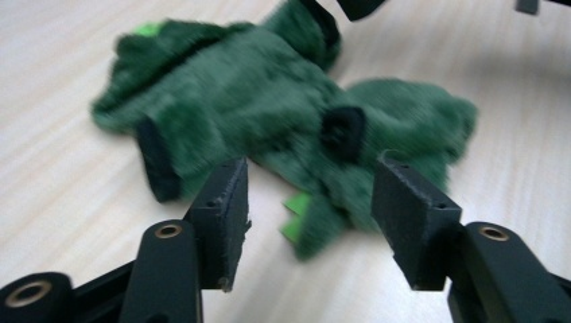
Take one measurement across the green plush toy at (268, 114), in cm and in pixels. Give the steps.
True span ~ 24.1 cm
Endpoints: (117, 52), (443, 186)
Apparent span = sqrt((443 - 117)**2 + (186 - 52)**2) = 352 px
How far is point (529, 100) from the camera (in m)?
0.239
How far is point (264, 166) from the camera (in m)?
0.194
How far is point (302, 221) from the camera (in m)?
0.165
